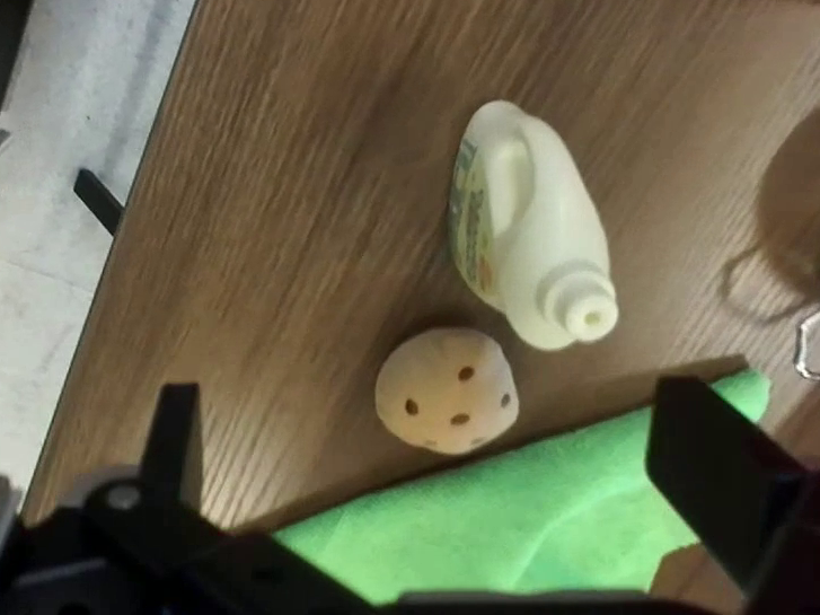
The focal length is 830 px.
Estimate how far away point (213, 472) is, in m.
0.346
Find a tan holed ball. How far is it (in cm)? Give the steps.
Position in the image: (448, 402)
Opposite edges: (376, 391), (516, 391)
Apparent span = 516 - 376 = 140 px
Physical span ~ 5.2 cm
Distance from the camera = focal length * physical span / apparent span = 830 * 5.2 / 140 = 30.8 cm
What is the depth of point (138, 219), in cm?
29.5
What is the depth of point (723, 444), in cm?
13.7
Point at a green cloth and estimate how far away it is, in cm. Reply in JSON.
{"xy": [547, 518], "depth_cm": 33.2}
